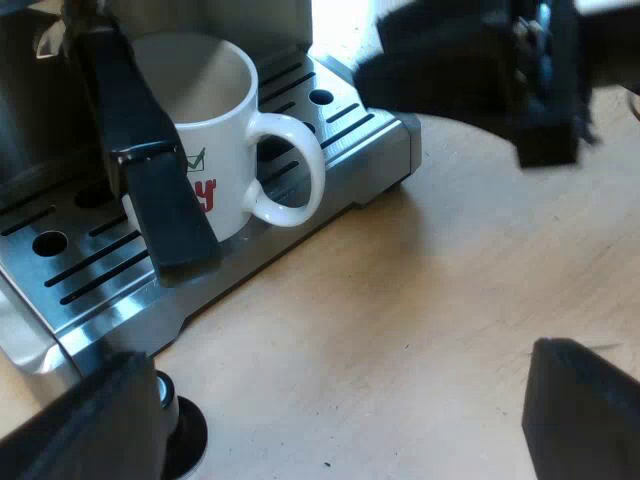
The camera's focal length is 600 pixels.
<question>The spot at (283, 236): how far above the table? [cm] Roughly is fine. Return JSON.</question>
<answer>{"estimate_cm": 3}</answer>
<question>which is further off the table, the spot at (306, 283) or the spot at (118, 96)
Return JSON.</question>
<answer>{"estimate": "spot at (118, 96)"}</answer>
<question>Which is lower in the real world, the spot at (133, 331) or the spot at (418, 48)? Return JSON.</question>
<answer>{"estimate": "spot at (133, 331)"}</answer>
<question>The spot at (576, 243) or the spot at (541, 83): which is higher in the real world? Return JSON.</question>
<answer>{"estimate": "spot at (541, 83)"}</answer>
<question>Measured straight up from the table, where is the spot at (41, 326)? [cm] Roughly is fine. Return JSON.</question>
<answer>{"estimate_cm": 5}</answer>
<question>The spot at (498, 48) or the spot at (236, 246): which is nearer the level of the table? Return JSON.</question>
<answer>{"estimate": "spot at (236, 246)"}</answer>
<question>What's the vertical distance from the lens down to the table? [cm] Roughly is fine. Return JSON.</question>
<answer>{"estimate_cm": 34}</answer>
